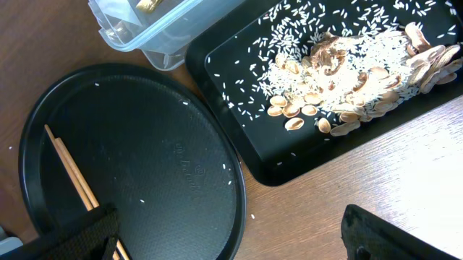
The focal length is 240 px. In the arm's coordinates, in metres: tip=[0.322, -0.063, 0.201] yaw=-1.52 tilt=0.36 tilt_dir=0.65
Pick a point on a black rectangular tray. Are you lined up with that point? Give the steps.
Black rectangular tray: at (280, 152)
Spot straight below the gripper: (264, 135)
Offset right in the picture ≈ 0.020 m
Offset up in the picture ≈ -0.021 m
Picture right, in the arm's axes = (cos(yaw), sin(yaw)) = (cos(-1.52), sin(-1.52)) = (0.051, -0.999)
Picture up, in the arm's axes = (-sin(yaw), cos(yaw)) = (0.999, 0.051)
Move = offset right * picture right + offset up * picture up = 0.020 * (0.051, -0.999) + (-0.021) * (0.999, 0.051) = (-0.020, -0.021) m
Goal = tip + move = (0.322, -0.063) + (-0.020, -0.021) = (0.302, -0.084) m
Length of the move = sqrt((-0.020)^2 + (-0.021)^2) = 0.029 m
Lined up (within 0.02 m)? 0.029 >= 0.02, so no
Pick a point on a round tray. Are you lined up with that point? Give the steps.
Round tray: at (139, 131)
Spot straight below the gripper: (264, 135)
Offset right in the picture ≈ -0.174 m
Offset up in the picture ≈ 0.000 m
Picture right, in the arm's axes = (cos(yaw), sin(yaw)) = (cos(-1.52), sin(-1.52)) = (0.051, -0.999)
Picture up, in the arm's axes = (-sin(yaw), cos(yaw)) = (0.999, 0.051)
Move = offset right * picture right + offset up * picture up = -0.174 * (0.051, -0.999) + 0.000 * (0.999, 0.051) = (-0.009, 0.174) m
Goal = tip + move = (0.322, -0.063) + (-0.009, 0.174) = (0.313, 0.111) m
Length of the move = sqrt((-0.009)^2 + 0.174^2) = 0.174 m
Lined up (within 0.02 m)? 0.174 >= 0.02, so no
